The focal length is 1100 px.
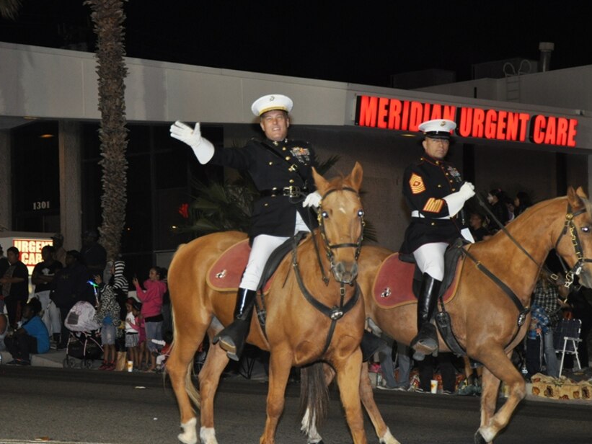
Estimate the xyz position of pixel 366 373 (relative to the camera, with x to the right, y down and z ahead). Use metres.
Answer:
(0.64, 1.36, 9.95)

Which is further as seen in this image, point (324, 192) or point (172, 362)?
point (172, 362)

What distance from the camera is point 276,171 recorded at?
30.7ft

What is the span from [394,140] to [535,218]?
16.4 m

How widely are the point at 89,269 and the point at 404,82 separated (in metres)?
19.9

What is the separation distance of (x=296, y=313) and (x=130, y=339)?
1209 centimetres

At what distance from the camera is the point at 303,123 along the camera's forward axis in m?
23.2

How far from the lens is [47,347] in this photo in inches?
883

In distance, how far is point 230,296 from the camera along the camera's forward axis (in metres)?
9.44

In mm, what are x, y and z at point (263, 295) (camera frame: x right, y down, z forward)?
(-264, 602, 8977)

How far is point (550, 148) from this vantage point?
27518mm

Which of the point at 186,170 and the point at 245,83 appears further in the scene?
the point at 186,170

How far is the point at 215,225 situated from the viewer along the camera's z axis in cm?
2144

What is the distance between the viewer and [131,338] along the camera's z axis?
20.1 m

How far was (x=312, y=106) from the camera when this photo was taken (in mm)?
23294

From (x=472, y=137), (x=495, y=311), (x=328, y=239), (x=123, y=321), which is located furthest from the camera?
(x=472, y=137)

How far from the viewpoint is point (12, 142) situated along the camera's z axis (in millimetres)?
30787

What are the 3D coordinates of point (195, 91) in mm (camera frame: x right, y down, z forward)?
(-2116, -2748, 23298)

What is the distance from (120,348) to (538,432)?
1107 centimetres

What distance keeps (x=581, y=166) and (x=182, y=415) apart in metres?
24.1

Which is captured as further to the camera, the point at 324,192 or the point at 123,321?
the point at 123,321

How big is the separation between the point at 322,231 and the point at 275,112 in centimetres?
164

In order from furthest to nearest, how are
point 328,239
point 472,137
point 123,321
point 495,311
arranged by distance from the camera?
point 472,137, point 123,321, point 495,311, point 328,239
